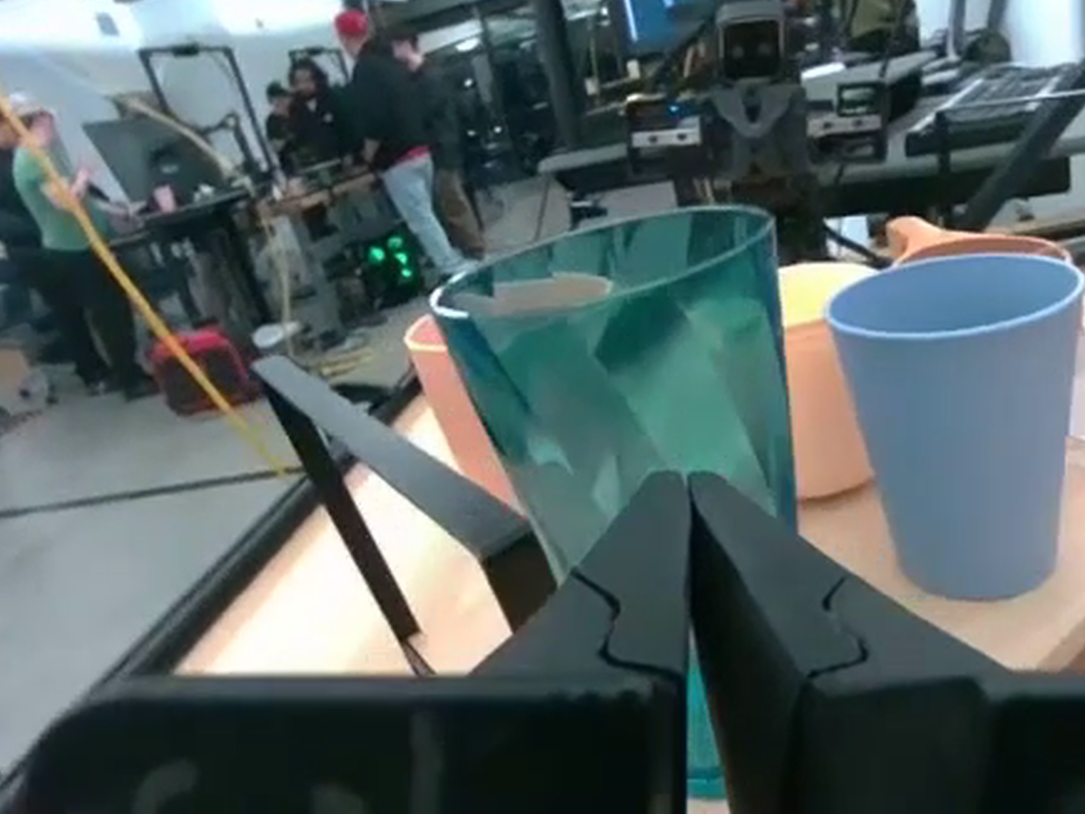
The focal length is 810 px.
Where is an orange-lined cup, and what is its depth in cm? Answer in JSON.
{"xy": [824, 431], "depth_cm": 34.7}
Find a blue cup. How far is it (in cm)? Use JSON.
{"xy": [981, 431], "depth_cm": 24.9}
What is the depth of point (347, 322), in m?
4.76
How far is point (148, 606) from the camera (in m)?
2.31
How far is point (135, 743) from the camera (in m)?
0.04
